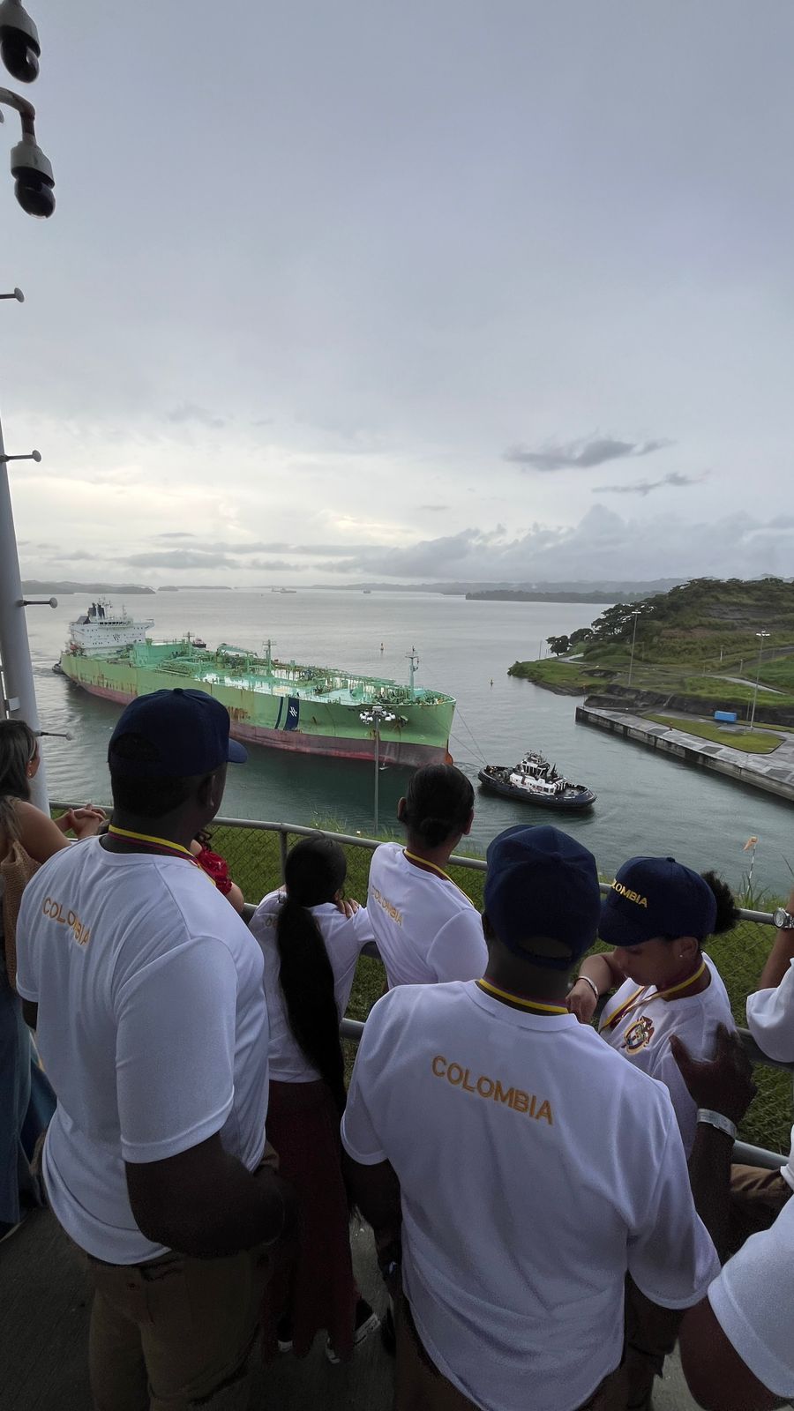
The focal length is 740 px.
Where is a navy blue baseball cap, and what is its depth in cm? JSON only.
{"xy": [542, 893], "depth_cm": 112.9}
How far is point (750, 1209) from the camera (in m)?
1.512
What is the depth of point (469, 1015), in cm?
112.3
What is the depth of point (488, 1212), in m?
1.108
